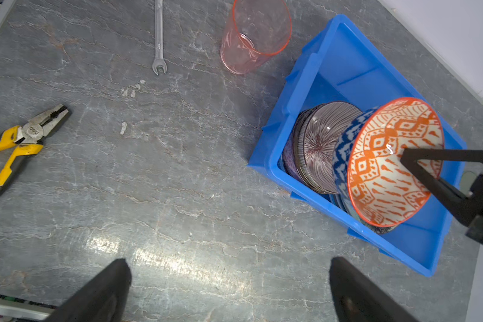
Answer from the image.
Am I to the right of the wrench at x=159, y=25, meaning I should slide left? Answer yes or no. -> Yes
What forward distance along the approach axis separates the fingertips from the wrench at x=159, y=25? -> 29.3 centimeters
